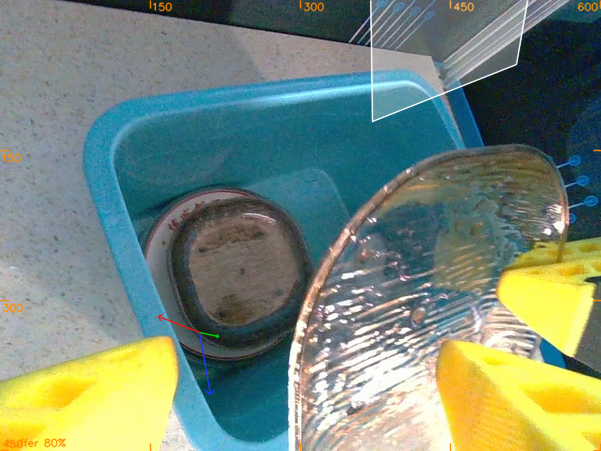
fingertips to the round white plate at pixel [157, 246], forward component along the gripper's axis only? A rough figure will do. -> Around 8 inches
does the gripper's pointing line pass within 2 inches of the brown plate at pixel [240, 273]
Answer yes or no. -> No
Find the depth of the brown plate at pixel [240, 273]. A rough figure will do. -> Around 15 inches
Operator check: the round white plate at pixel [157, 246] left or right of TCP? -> Left
